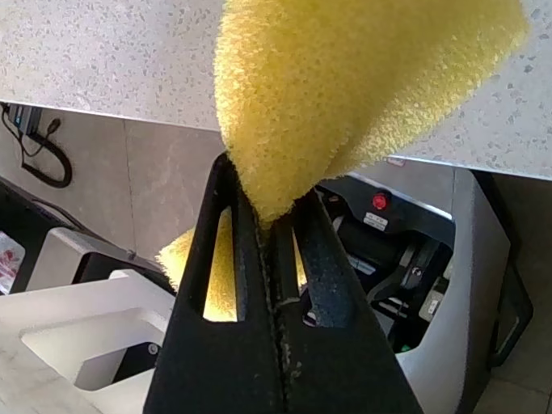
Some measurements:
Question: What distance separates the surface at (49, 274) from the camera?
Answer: 50.0 centimeters from the camera.

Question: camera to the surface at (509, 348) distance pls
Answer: I'd say 102.4 centimeters.

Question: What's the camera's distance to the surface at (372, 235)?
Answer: Depth: 107.1 centimeters.

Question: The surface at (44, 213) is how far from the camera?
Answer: It's about 52.7 centimeters away.

